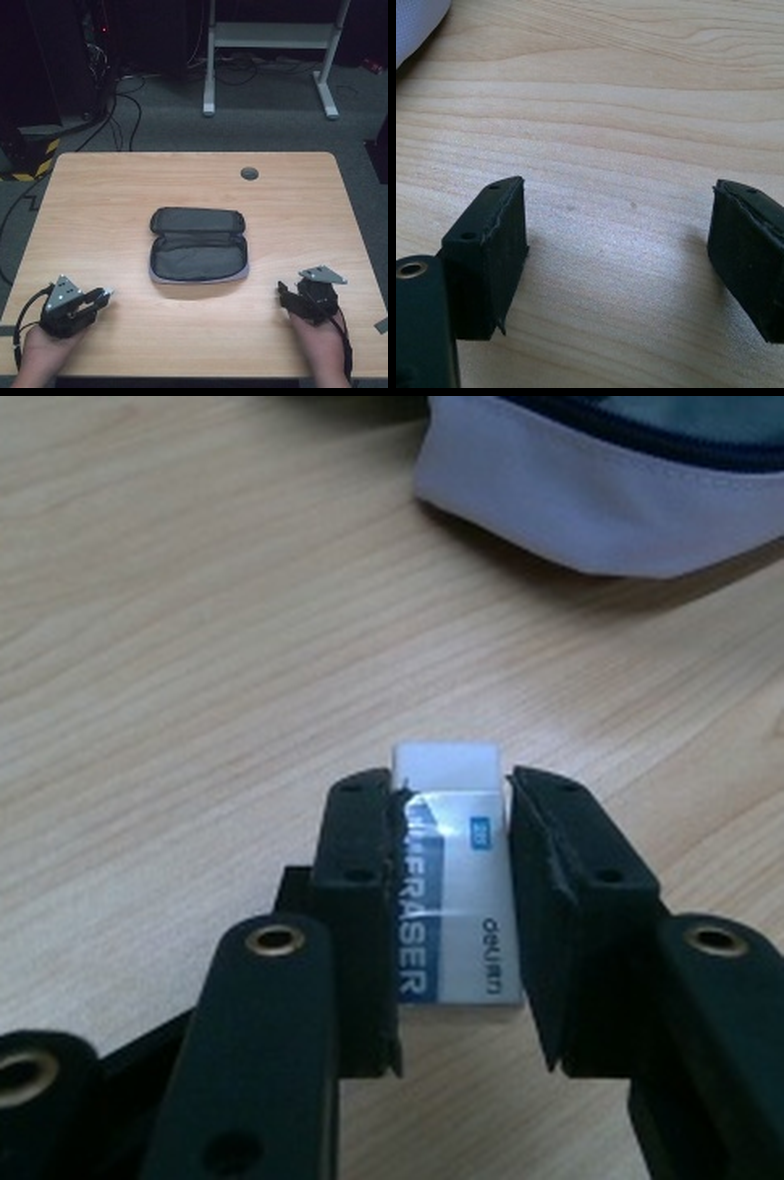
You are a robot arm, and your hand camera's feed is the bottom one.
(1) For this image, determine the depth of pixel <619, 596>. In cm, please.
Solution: Around 20.4 cm
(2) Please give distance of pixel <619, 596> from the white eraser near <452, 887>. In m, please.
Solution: Around 0.134 m
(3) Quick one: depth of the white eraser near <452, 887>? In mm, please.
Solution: Around 104 mm
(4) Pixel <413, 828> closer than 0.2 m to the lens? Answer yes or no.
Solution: Yes
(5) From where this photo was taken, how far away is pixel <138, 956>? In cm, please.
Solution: Around 13.3 cm
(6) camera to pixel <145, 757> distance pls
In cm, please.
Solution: Around 16.0 cm
